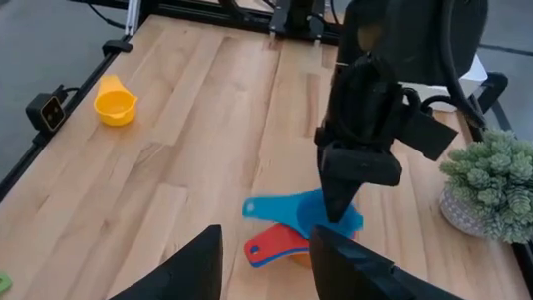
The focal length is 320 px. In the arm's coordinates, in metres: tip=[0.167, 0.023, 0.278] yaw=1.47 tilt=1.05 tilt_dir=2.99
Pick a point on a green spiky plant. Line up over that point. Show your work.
Green spiky plant: pixel (504, 170)
Going straight down, the gripper lands: below the picture
Offset right in the picture ≈ 0.326 m
Offset up in the picture ≈ 0.201 m
Picture right, in the arm's axes = (cos(yaw), sin(yaw)) = (cos(1.47), sin(1.47)) = (0.101, 0.995)
Picture up, in the arm's axes = (-sin(yaw), cos(yaw)) = (-0.995, 0.101)
Move = offset right · picture right + offset up · picture up = 0.326 · (0.101, 0.995) + 0.201 · (-0.995, 0.101) = (-0.167, 0.345) m
New position = tip + move = (0.167, 0.023) + (-0.167, 0.345) = (0.000, 0.368) m
Length of the move = √((-0.167)² + 0.345²) = 0.383 m
Already lined up (within 0.02 m)? 0.383 ≥ 0.02, so no
